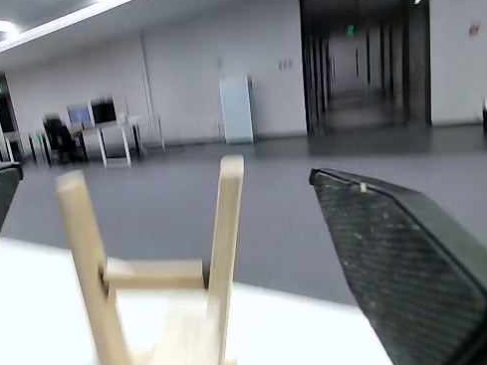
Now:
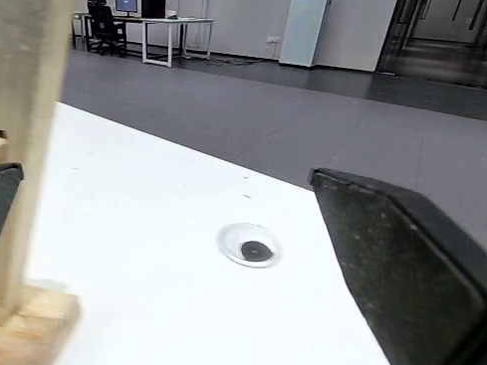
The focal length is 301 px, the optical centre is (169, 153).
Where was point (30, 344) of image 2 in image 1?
out of view
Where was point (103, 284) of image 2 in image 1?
out of view
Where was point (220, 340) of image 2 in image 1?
out of view
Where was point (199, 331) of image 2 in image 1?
out of view
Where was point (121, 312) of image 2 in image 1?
out of view
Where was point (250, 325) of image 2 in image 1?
out of view
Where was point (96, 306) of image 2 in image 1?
out of view
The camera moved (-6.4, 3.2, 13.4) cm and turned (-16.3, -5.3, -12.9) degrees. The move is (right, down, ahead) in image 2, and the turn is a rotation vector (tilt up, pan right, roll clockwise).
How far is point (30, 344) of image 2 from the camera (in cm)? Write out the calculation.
Match in image 1: out of view, so can't triangulate
Depth by eye: about 17.8 cm
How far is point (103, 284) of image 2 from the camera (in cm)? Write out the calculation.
Match in image 1: out of view, so can't triangulate
Depth by eye: about 23.4 cm
